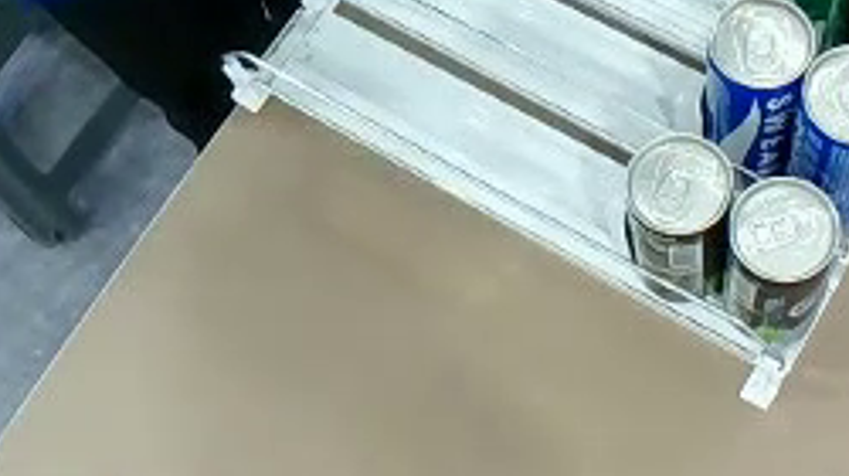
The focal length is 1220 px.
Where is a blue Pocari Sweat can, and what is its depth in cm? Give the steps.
Position in the image: (762, 32)
Edges: (707, 74), (800, 93)
Size in pixels = sqrt((800 - 707)**2 + (93 - 74)**2) = 95 px
Actual size ~ 4.6 cm
Depth = focal length * actual size / size in pixels = 1220 * 4.6 / 95 = 59.1 cm
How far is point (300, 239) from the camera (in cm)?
72.4
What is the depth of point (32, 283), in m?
1.755
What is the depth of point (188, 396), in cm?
69.4
